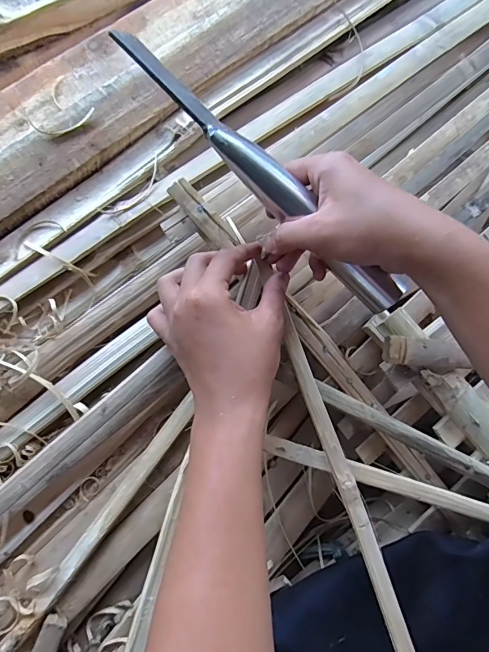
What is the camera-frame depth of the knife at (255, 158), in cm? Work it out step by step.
Opposite edges: (120, 32), (394, 306)
Actual size across the line of sight ≈ 28.3 cm
Size in the image = √((394 − 120)² + (306 − 32)²) = 387 px
Focal length ≈ 410 px
Depth = focal length × actual size ÷ size in the image = 410 × 28.3 ÷ 387 = 30.0 cm
